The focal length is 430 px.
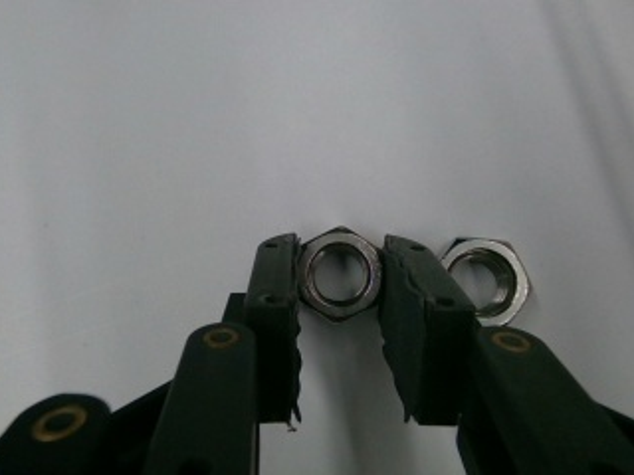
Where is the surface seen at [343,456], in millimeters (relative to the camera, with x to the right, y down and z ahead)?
(7, 56, 109)

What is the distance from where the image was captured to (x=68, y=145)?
0.427 feet

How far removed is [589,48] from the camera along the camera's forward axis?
0.386 ft

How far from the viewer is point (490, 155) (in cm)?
11.6

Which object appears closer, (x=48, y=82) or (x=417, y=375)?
(x=417, y=375)

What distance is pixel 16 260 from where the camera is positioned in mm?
126

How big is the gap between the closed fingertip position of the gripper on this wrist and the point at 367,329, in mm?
20

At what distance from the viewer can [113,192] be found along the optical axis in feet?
0.41

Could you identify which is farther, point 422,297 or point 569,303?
point 569,303

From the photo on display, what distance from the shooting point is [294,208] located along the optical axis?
0.12 meters

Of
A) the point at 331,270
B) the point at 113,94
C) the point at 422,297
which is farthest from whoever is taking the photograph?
the point at 113,94

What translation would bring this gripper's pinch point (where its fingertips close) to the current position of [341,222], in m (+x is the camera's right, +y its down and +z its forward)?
(0.003, -0.010, 0.005)

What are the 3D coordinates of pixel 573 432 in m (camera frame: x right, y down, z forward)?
(0.030, 0.023, 0.051)

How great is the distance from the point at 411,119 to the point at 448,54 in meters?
0.02

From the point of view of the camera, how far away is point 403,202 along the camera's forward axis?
11.7 centimetres

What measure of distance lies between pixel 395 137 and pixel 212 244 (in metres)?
0.06

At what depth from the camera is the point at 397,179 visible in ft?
0.39

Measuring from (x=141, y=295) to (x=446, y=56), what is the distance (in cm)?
10.9

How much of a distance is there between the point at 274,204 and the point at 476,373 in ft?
0.23

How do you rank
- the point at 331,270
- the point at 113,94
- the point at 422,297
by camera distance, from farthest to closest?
the point at 113,94 > the point at 331,270 > the point at 422,297

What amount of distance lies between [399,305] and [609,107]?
84mm

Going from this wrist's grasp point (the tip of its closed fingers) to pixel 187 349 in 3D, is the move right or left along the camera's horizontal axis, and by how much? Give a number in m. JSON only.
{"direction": "left", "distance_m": 0.023}

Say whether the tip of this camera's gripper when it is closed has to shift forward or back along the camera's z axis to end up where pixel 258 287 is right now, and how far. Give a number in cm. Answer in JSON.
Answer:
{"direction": "back", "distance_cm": 3.8}

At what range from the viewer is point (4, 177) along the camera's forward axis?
131mm

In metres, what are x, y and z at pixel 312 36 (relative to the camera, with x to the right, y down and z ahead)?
(-0.002, -0.059, 0.127)

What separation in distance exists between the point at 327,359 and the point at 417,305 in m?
0.05

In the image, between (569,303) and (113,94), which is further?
(113,94)
